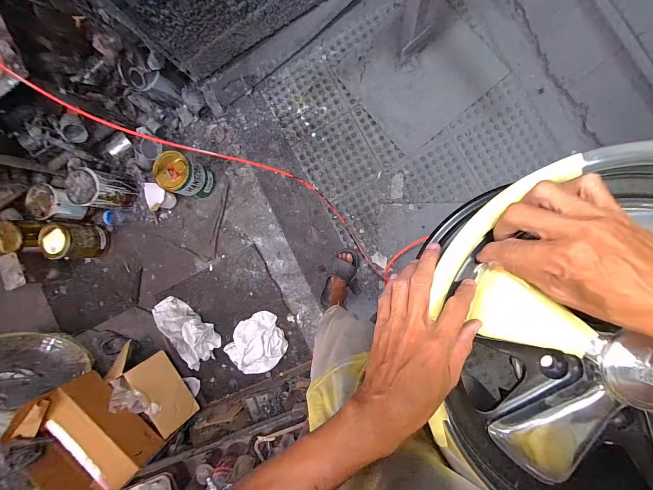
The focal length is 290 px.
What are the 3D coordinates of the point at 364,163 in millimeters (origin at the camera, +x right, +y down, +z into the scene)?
(161, -343, 1223)

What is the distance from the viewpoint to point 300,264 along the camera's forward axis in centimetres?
128.2

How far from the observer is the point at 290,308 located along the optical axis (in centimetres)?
131.0

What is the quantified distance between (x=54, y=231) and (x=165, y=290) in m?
0.51

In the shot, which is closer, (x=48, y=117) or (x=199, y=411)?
(x=48, y=117)

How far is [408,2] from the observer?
1120 mm

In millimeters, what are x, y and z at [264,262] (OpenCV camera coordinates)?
(-279, 78, 1310)

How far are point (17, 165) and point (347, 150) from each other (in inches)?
54.50

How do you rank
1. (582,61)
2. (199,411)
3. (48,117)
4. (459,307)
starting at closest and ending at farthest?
1. (459,307)
2. (582,61)
3. (48,117)
4. (199,411)

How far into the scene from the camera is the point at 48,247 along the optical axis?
4.127 ft

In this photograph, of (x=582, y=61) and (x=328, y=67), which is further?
(x=328, y=67)

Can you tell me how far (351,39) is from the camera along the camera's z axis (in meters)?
1.20

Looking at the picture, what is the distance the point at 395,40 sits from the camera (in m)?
1.15

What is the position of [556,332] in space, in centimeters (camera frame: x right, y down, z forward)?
(23.0, 8.8, 29.2)

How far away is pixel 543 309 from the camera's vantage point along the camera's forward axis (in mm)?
298

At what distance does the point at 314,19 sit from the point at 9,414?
6.578ft

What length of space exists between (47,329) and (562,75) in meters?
2.42

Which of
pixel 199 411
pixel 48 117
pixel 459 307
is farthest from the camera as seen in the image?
pixel 199 411

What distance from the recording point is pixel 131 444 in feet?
3.91

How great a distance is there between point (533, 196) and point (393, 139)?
101.0 cm

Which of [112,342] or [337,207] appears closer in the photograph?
[337,207]

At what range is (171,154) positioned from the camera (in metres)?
1.14

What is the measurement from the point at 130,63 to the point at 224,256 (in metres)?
0.81
